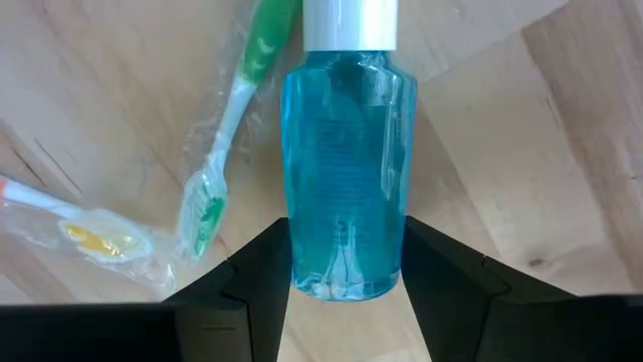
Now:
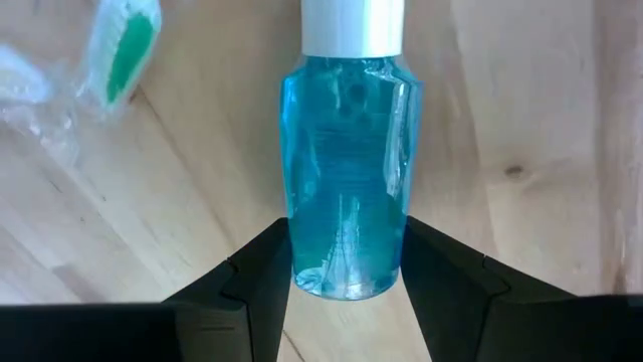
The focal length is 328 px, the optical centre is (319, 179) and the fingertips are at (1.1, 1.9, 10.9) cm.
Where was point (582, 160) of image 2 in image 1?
[598, 248]
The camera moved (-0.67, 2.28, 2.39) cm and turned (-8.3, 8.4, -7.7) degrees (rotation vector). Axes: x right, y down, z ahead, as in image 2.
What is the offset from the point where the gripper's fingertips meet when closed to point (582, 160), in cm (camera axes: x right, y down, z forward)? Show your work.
Same point in image 1: (598, 248)
Lens distortion: small
Without the rotation = (598, 248) rotated by (8.3, -8.4, 7.7) degrees = (511, 224)
Parallax in x = 511 - 582 = -71 px
Pixels from centre = 511 - 319 = 192 px
Depth = (focal length × move right - pixels from centre × move ahead) / parallax = (328 × (-0.67) - 192 × 2.39) / (-71) = (-219.76 - 458.88) / (-71) = -678.64 / (-71) = 9.6 cm
Right of the camera = (x - centre x) × depth / focal length = (582 - 319) × 9.6 / 328 = 7.7 cm
Down from the camera = (y - centre y) × depth / focal length = (160 - 179) × 9.6 / 328 = -0.6 cm
Offset = (right, down, depth) - fingertips = (7.7, -0.6, 9.6) - (1.1, 1.9, 10.9) = (6.6, -2.5, -1.3) cm
If I closed now, would that point be between the fingertips? no
